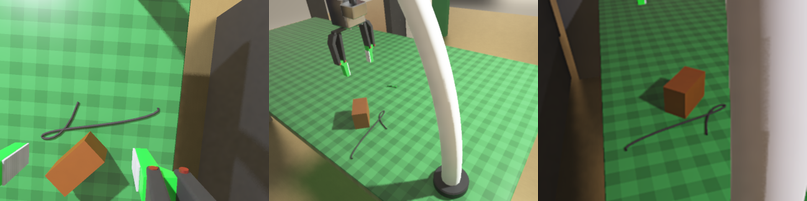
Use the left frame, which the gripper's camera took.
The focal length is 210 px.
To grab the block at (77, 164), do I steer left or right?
left
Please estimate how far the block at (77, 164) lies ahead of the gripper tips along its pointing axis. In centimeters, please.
approx. 19.5cm
